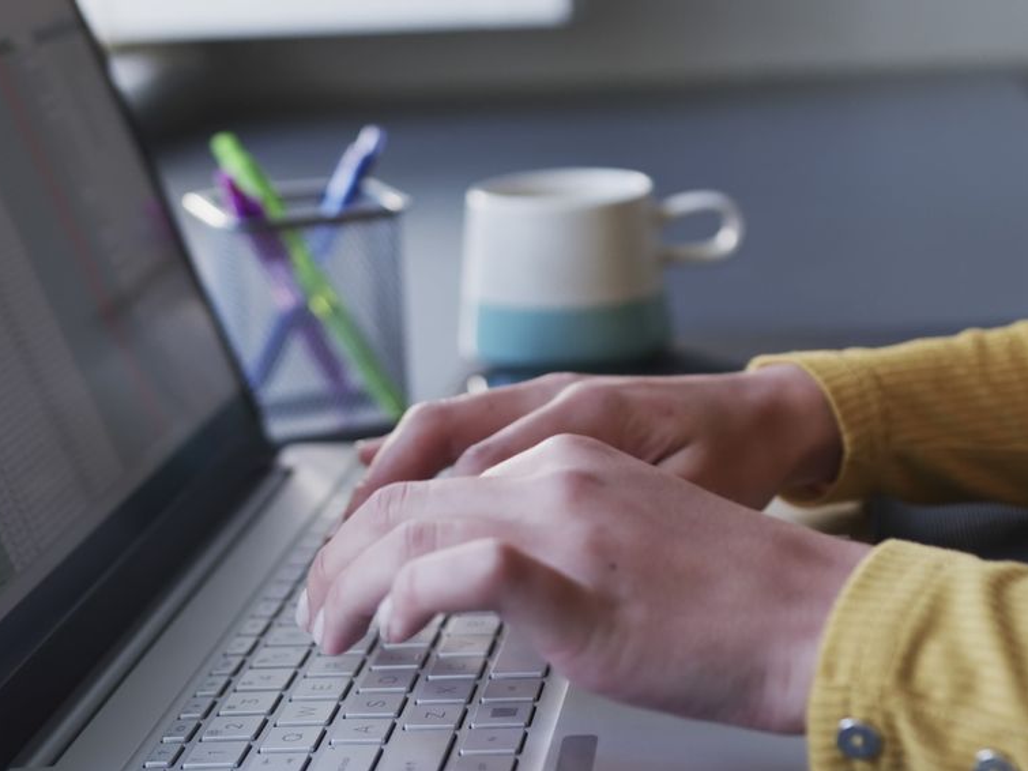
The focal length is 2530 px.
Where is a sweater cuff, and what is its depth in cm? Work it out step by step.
Location: (848, 420)
Opposite edges: (825, 350), (857, 497)
Size in the image = √((857 − 825)² + (497 − 350)²) = 150 px
True size ≈ 5.3 cm
Distance = focal length × true size / size in the image = 2530 × 5.3 / 150 = 89.4 cm
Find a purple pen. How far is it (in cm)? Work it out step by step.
Location: (283, 303)
Opposite edges: (221, 170), (345, 409)
Size in the image = √((345 − 221)² + (409 − 170)²) = 269 px
True size ≈ 10.8 cm
Distance = focal length × true size / size in the image = 2530 × 10.8 / 269 = 101.6 cm
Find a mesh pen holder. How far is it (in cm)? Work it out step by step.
Location: (283, 315)
Opposite edges: (279, 185), (353, 436)
Size in the image = √((353 − 279)² + (436 − 185)²) = 262 px
True size ≈ 10.5 cm
Distance = focal length × true size / size in the image = 2530 × 10.5 / 262 = 101.4 cm
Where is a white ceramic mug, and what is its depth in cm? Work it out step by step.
Location: (576, 264)
Opposite edges: (463, 300), (737, 211)
Size in the image = √((737 − 463)² + (300 − 211)²) = 288 px
True size ≈ 11.9 cm
Distance = focal length × true size / size in the image = 2530 × 11.9 / 288 = 104.5 cm
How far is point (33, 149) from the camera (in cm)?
87.8
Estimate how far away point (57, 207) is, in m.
0.884
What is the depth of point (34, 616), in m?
0.787
